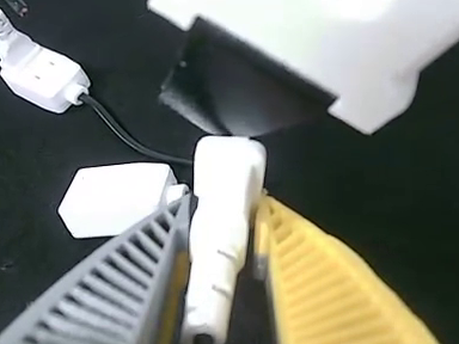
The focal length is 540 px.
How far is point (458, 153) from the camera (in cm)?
27.6
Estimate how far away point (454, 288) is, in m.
0.229
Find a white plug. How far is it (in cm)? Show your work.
Pixel: (224, 179)
Opposite edges: (189, 239), (248, 245)
Span in the image = √((248 - 189)² + (245 - 239)²) = 59 px
Actual span ≈ 1.2 cm
Distance from the camera = focal length · actual span / span in the image = 540 · 1.2 / 59 = 11.0 cm
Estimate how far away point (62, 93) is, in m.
0.353
